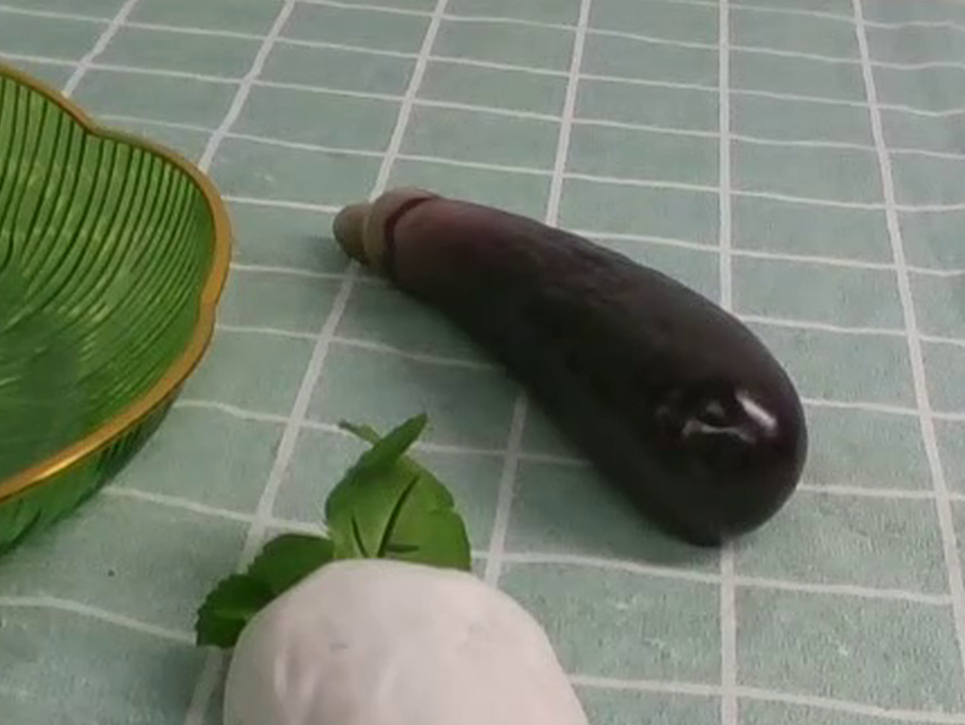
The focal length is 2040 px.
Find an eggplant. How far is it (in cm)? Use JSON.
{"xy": [662, 386], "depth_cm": 41.6}
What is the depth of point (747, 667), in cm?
39.0
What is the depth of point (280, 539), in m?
0.37
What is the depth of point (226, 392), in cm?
45.5
